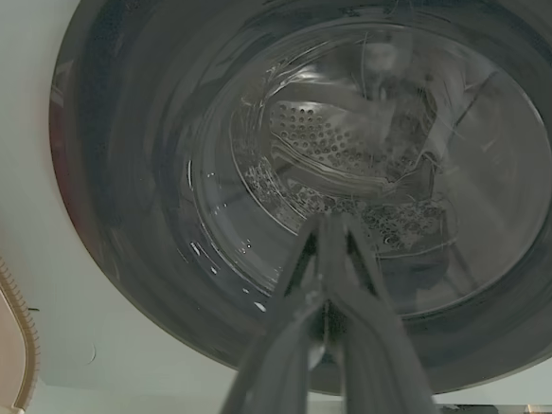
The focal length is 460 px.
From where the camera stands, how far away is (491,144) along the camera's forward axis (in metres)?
0.358

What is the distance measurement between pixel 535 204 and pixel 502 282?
0.287ft

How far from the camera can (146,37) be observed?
32.5 centimetres

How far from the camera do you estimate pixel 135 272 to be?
450mm

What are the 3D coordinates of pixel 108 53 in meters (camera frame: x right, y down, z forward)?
(-0.115, -0.106, 0.331)

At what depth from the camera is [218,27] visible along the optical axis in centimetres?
32.3

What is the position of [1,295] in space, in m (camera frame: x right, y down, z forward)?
(-0.249, 0.081, 0.441)

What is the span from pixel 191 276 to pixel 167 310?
1.85 inches

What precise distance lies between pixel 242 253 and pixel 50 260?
0.204 meters

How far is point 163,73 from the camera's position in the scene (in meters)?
0.343

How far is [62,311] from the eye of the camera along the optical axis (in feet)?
1.806

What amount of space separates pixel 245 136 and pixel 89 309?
11.30 inches

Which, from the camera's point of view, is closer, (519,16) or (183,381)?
(519,16)

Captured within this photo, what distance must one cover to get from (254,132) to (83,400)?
26.18 inches

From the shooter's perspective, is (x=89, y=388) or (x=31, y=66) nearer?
(x=31, y=66)

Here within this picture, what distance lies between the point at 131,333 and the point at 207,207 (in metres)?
0.217

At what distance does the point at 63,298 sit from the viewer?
538 mm

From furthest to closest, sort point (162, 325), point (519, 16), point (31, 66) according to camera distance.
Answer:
1. point (162, 325)
2. point (31, 66)
3. point (519, 16)

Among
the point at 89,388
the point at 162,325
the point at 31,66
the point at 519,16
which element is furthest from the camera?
the point at 89,388

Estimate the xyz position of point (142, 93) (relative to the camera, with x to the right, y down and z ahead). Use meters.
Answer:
(-0.097, -0.083, 0.351)

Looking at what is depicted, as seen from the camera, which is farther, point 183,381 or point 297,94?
point 183,381

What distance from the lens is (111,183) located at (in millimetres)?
394

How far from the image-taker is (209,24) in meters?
0.321
